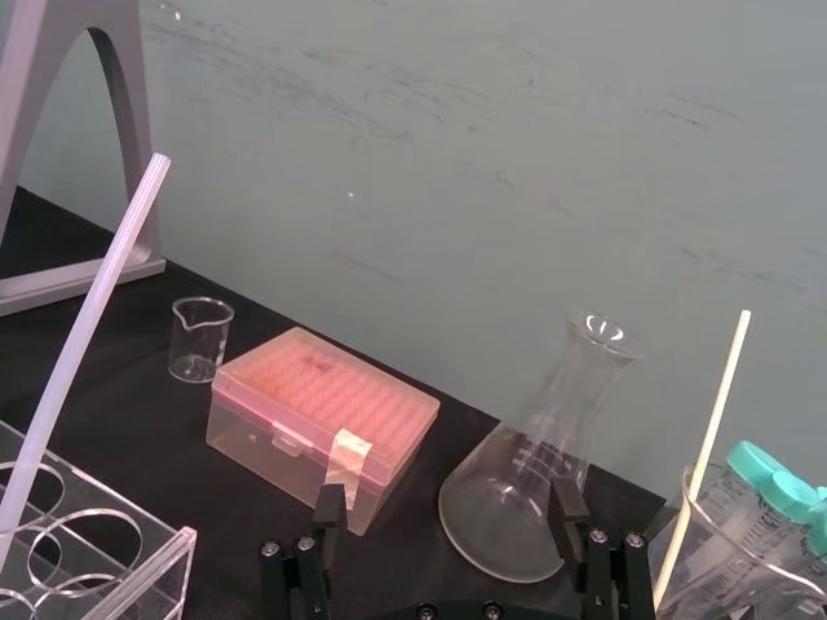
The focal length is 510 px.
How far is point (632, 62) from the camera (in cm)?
54.5
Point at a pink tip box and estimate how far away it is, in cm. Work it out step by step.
Location: (293, 394)
Endpoints: (274, 483), (350, 355)
Size in the image = sqrt((350 - 274)^2 + (483 - 355)^2) = 149 px
Real size: about 9.3 cm
Distance = focal length * real size / size in the image = 510 * 9.3 / 149 = 31.8 cm
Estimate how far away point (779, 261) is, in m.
0.557
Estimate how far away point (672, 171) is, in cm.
56.5
